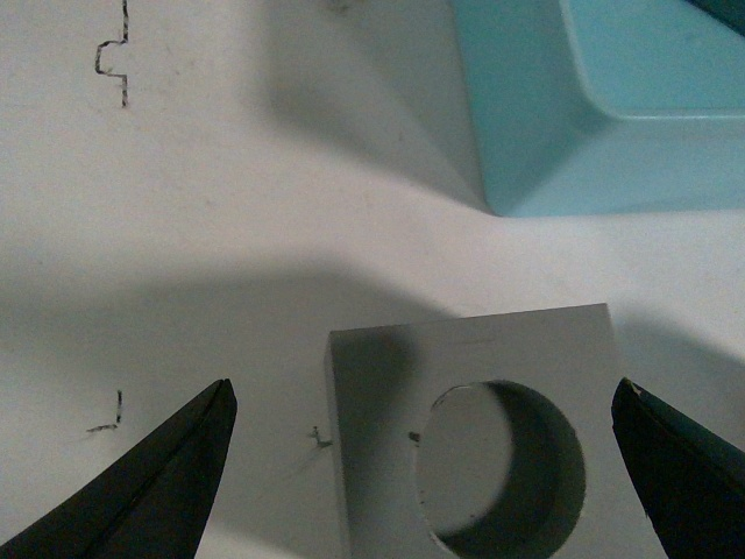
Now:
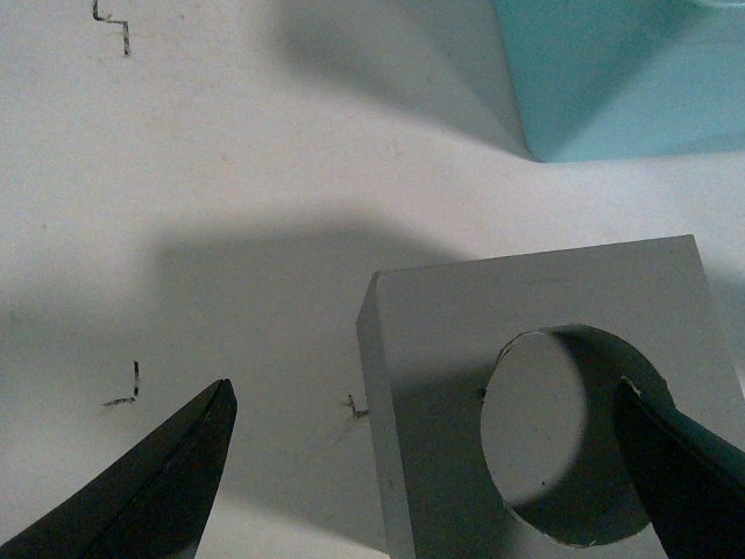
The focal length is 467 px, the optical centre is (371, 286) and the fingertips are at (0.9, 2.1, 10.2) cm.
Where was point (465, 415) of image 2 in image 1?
[401, 456]
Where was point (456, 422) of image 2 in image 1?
[394, 463]
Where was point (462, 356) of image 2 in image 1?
[402, 406]
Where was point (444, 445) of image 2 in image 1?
[382, 482]
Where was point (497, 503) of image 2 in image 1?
[425, 535]
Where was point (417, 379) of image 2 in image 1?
[362, 425]
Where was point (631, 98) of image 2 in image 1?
[568, 174]
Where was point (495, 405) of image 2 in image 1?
[432, 447]
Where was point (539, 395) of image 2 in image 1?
[471, 438]
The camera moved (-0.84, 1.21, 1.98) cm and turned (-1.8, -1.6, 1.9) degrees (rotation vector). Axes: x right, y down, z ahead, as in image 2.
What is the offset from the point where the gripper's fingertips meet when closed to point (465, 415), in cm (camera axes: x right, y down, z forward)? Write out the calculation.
Match in image 1: (401, 456)
Lens distortion: small
Without the rotation = (401, 456) rotated by (1.8, 1.6, -1.9) degrees = (419, 439)
Disparity in x = 419 - 465 = -46 px
Pixels from centre = 419 - 371 = 48 px
Depth = (focal length * move right - pixels from centre * move ahead) / disparity = (467 * (-0.84) - 48 * 1.98) / (-46) = (-392.28 - 95.04) / (-46) = -487.32 / (-46) = 10.6 cm
Right of the camera = (x - centre x) * depth / focal length = (465 - 371) * 10.6 / 467 = 2.1 cm
Down from the camera = (y - centre y) * depth / focal length = (415 - 286) * 10.6 / 467 = 2.9 cm
From the fingertips = (right, down, depth) - fingertips = (2.1, 2.9, 10.6) - (0.9, 2.1, 10.2) = (1.2, 0.8, 0.4) cm
If I closed now, would that point be between the fingertips? yes
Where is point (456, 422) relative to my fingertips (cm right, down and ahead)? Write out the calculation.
Match in image 1: (394, 463)
Lens distortion: small
Without the rotation = (394, 463) rotated by (1.8, 1.6, -1.9) degrees = (412, 446)
Disparity in x = 412 - 456 = -44 px
Pixels from centre = 412 - 371 = 41 px
Depth = (focal length * move right - pixels from centre * move ahead) / disparity = (467 * (-0.84) - 41 * 1.98) / (-44) = (-392.28 - 81.18) / (-44) = -473.46 / (-44) = 10.8 cm
Right of the camera = (x - centre x) * depth / focal length = (456 - 371) * 10.8 / 467 = 2.0 cm
Down from the camera = (y - centre y) * depth / focal length = (422 - 286) * 10.8 / 467 = 3.1 cm
From the fingertips = (right, down, depth) - fingertips = (2.0, 3.1, 10.8) - (0.9, 2.1, 10.2) = (1.1, 1.0, 0.6) cm
If I closed now, would that point be between the fingertips? maybe
